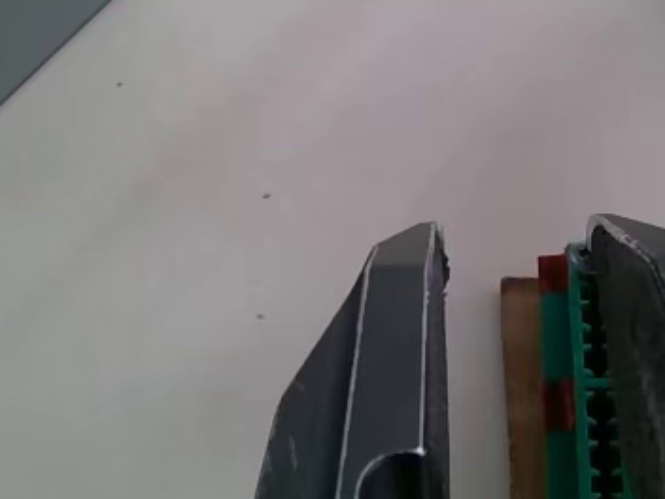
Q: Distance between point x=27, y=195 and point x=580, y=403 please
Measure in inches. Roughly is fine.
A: 4 in
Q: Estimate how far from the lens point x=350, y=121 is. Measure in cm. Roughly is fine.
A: 14 cm
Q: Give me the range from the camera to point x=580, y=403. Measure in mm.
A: 100 mm
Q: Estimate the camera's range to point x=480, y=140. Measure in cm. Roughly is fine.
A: 13 cm
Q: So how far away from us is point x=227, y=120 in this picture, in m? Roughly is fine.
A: 0.14 m
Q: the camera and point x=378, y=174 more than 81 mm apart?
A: yes
